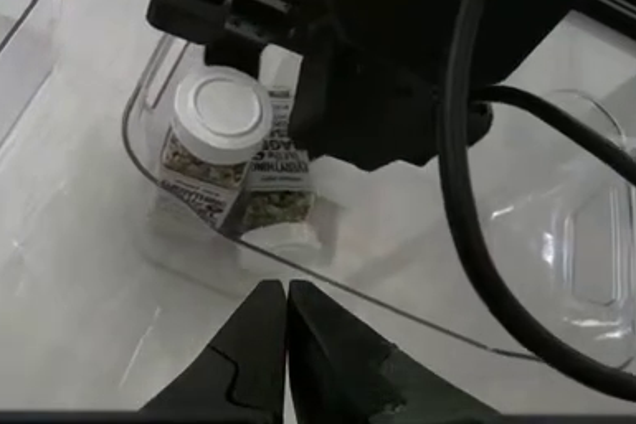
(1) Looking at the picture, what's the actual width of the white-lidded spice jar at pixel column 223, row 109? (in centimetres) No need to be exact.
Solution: Something like 4 cm.
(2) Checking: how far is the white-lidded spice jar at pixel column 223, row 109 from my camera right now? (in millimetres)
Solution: 234 mm or so.
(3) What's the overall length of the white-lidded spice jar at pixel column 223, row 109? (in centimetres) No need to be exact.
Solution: close to 6 cm
